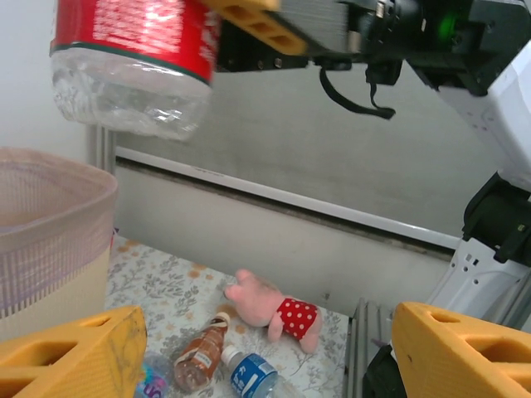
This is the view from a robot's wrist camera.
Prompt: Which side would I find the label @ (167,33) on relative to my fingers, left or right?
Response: left

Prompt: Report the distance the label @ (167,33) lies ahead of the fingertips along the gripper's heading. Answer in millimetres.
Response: 64

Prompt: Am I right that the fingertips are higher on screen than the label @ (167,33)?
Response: no

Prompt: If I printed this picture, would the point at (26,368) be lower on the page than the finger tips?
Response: yes

